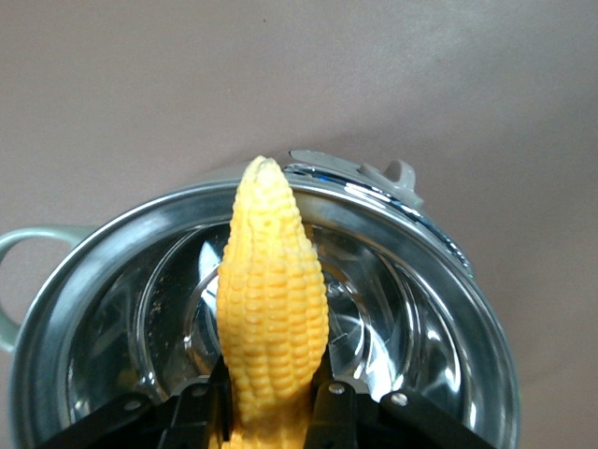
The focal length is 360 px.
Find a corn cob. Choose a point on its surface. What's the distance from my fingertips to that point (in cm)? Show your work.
Where the fingertips would meet: at (277, 357), depth ≈ 16.4 cm
Corn cob: at (271, 310), depth ≈ 12.2 cm
Forward = object depth - fingertip depth = 12.2 - 16.4 = -4.2 cm
Right of the fingertips ≈ 0.1 cm
Down from the fingertips ≈ -3.1 cm
Total distance = √(forward² + right² + down²) = √((-4.2)² + 0.1² + (-3.1)²) = 5.2 cm
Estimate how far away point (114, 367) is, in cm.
19.7
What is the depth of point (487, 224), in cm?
28.0
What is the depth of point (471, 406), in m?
0.171
